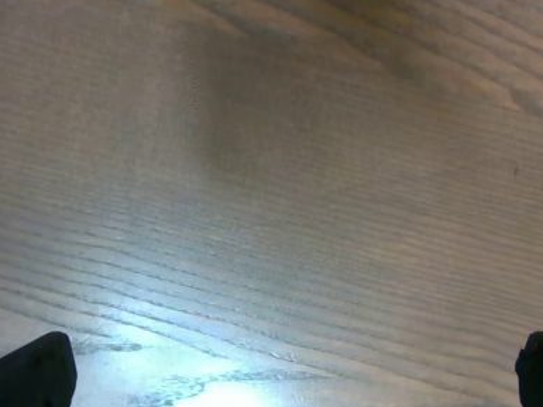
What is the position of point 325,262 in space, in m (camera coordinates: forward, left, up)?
(0.268, -0.032, -0.035)

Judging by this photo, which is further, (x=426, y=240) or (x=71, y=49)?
(x=426, y=240)

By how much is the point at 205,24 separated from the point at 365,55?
0.093 meters

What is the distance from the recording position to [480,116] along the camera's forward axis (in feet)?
0.892

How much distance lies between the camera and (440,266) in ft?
0.901

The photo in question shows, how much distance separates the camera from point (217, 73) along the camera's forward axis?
25.8 centimetres

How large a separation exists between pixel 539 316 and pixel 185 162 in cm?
23.9

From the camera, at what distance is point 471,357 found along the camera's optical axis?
279 mm

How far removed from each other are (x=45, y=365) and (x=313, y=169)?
0.639 feet

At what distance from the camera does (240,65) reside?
25.8 cm

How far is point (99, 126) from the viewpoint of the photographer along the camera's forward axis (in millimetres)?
254

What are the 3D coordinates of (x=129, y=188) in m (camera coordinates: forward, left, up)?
(0.257, 0.078, 0.009)

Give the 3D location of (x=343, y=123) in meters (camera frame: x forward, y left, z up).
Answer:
(0.265, -0.042, 0.047)

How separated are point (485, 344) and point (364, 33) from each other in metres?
0.205

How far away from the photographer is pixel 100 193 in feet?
0.838

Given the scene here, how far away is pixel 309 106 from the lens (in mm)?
263

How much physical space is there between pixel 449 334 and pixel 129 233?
0.200 metres

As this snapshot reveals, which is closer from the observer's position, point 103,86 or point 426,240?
point 103,86

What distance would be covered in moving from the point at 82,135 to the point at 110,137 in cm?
1.5

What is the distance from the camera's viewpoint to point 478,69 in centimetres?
27.0
